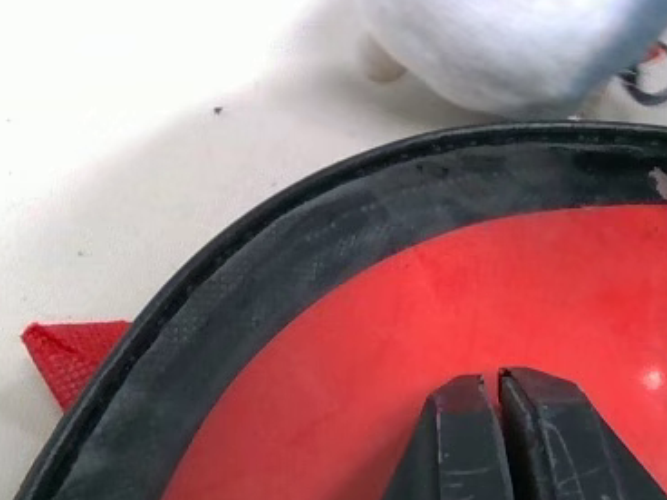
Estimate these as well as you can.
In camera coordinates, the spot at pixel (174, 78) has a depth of 193 mm.
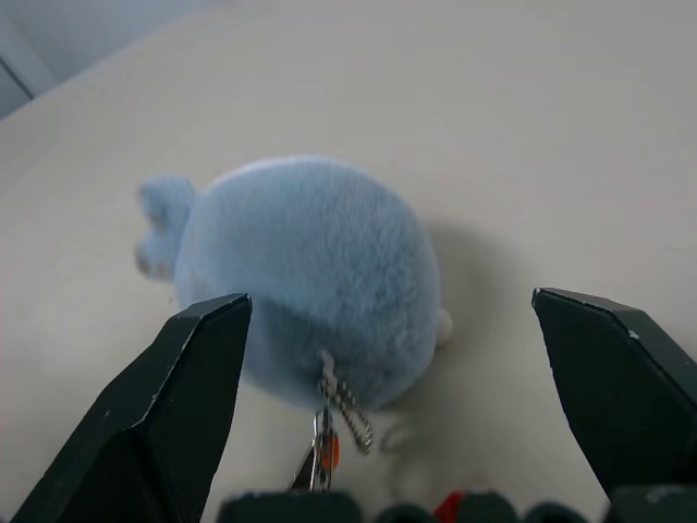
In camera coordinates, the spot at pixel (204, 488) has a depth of 71 mm.
